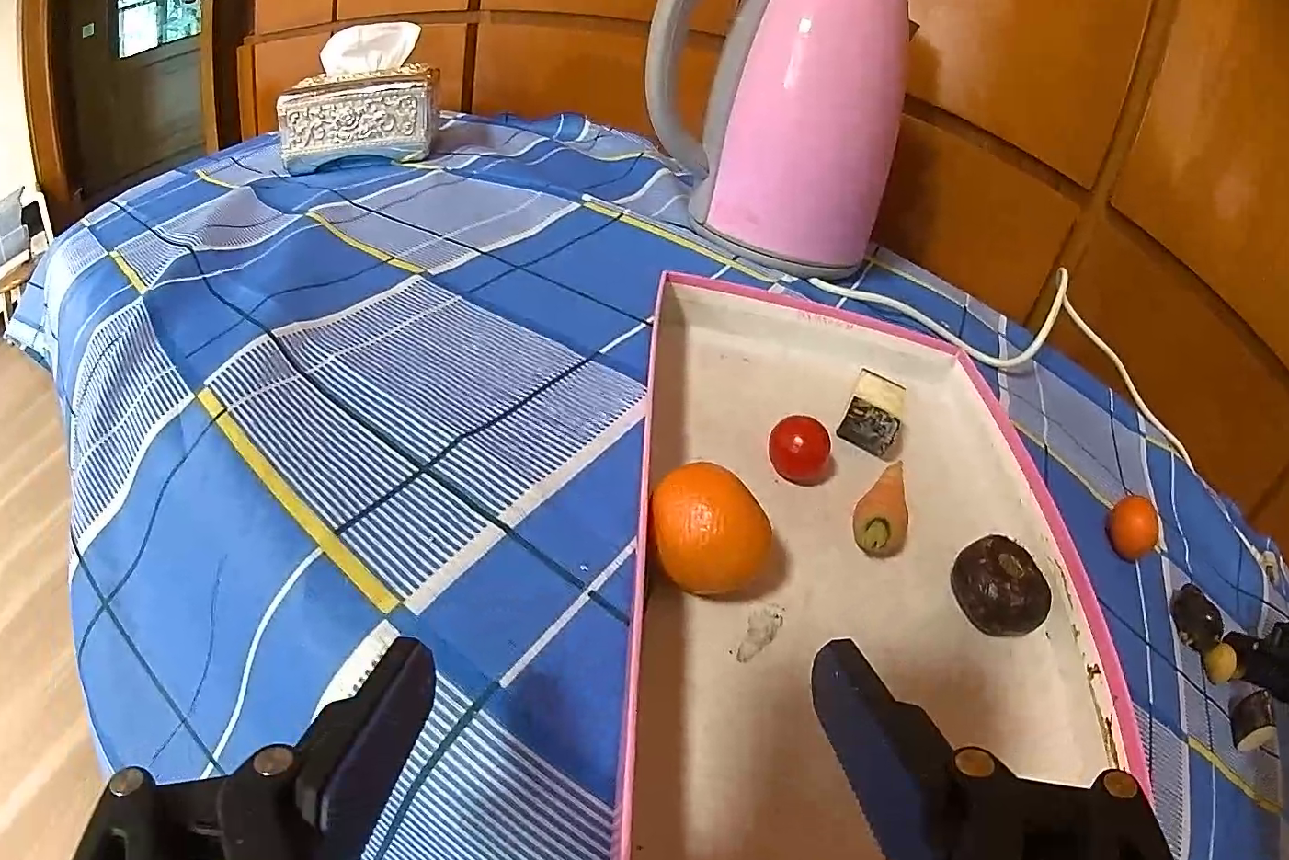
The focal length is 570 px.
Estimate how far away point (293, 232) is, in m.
0.342
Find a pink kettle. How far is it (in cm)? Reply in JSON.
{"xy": [792, 160], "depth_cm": 31.5}
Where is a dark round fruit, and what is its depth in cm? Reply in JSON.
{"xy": [1001, 588], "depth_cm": 17.0}
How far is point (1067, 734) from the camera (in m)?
0.154
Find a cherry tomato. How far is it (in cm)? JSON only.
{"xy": [797, 442], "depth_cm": 21.1}
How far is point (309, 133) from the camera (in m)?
0.429
